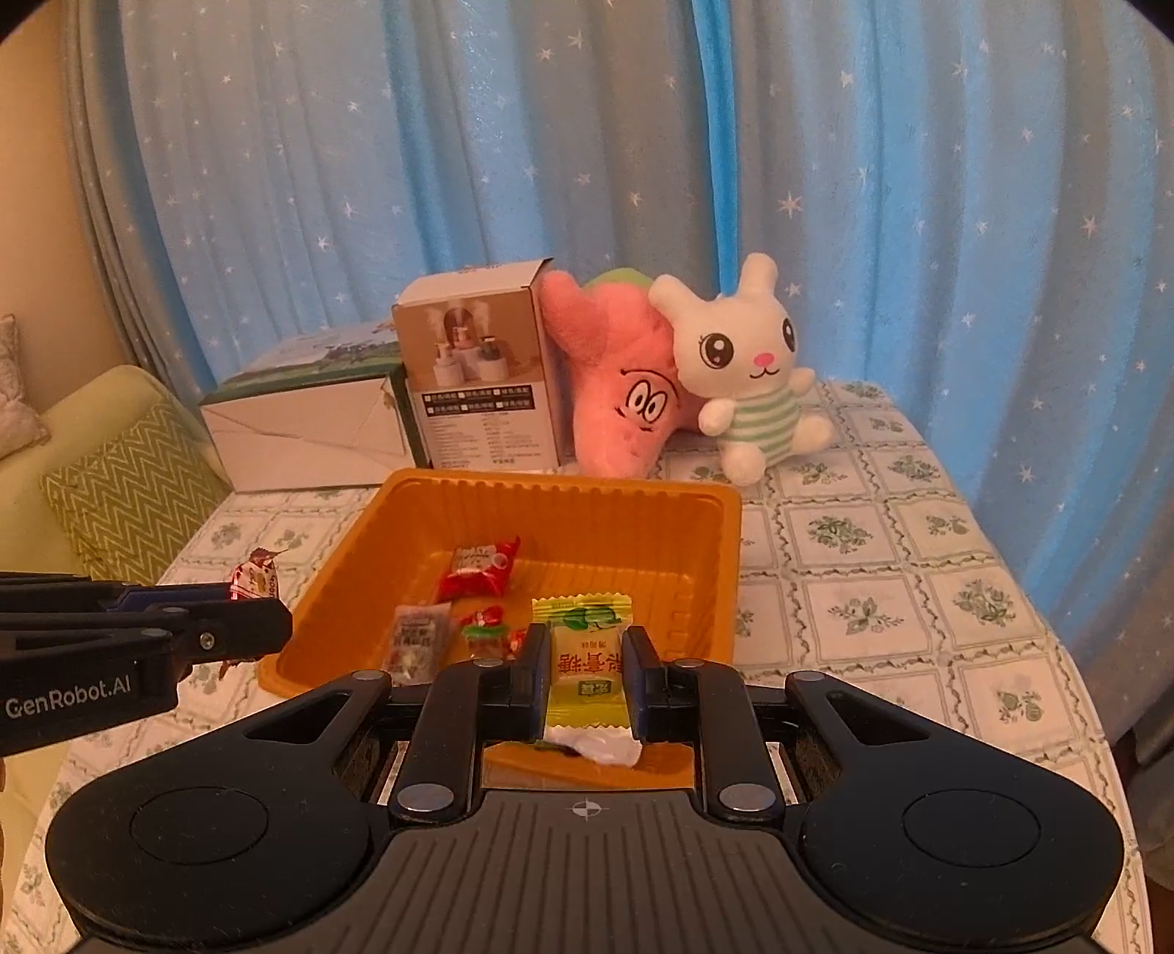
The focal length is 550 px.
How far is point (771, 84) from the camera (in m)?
0.43
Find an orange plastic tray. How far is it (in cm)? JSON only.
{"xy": [654, 541], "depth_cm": 38.8}
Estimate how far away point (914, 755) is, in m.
0.06
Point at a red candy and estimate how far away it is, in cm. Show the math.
Pixel: (478, 571)
Endpoints: (476, 546), (481, 595)
Size in pixels = sqrt((481 - 476)^2 + (595 - 546)^2) = 49 px
True size: about 3.6 cm
Depth = focal length * true size / size in pixels = 550 * 3.6 / 49 = 40.4 cm
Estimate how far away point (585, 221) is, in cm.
65.2
